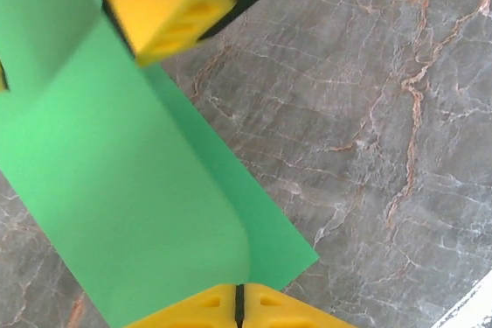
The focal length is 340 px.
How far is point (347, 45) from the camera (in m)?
0.16
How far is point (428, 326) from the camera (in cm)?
13.3
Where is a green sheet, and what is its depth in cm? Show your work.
Position in the image: (153, 213)
Edges: (28, 207), (176, 86)
Size in the image = sqrt((176 - 28)^2 + (207 - 86)^2) = 191 px
Real size: about 9.7 cm
Depth = focal length * real size / size in the image = 340 * 9.7 / 191 = 17.3 cm
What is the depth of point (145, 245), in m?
0.16
